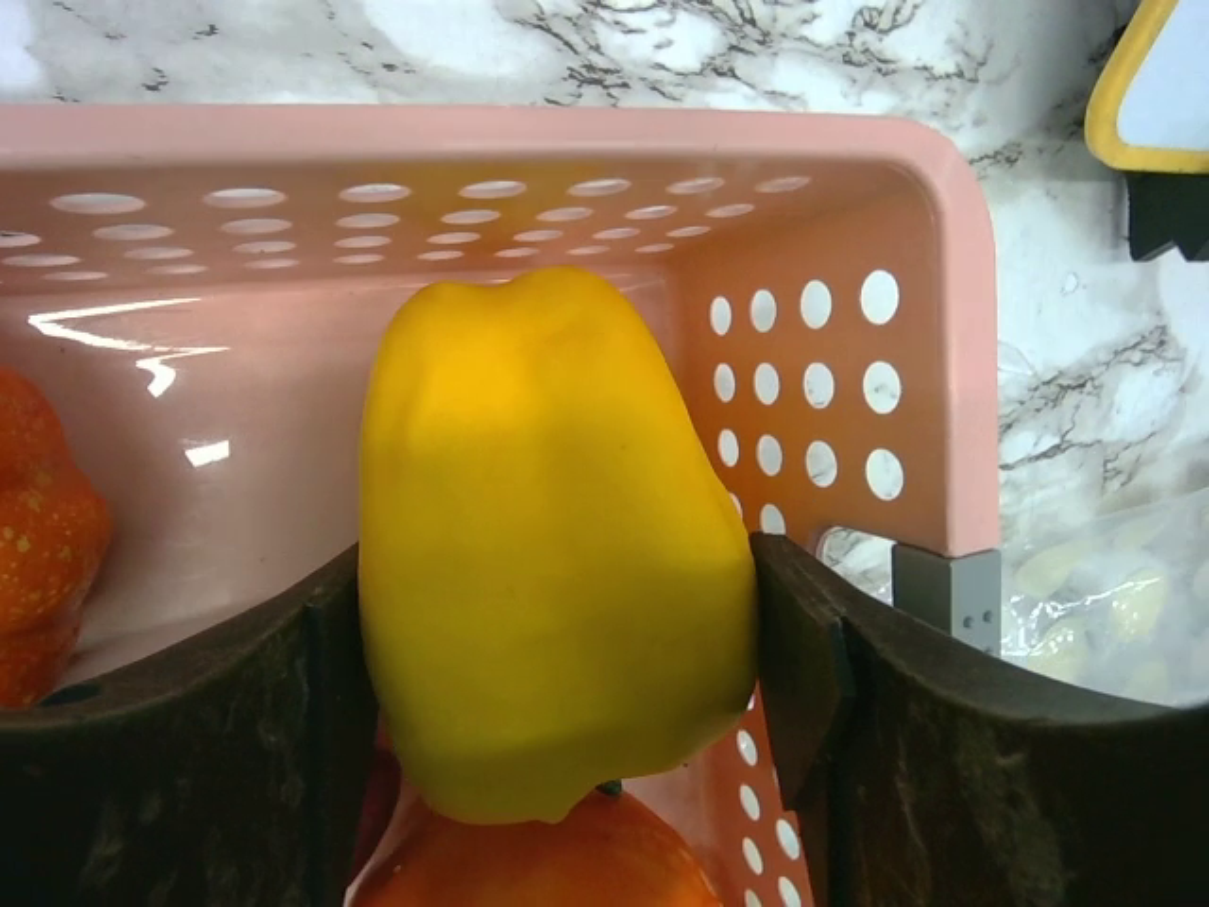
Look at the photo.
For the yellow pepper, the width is 6 centimetres.
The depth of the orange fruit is 13 centimetres.
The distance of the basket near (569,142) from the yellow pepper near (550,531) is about 5 centimetres.
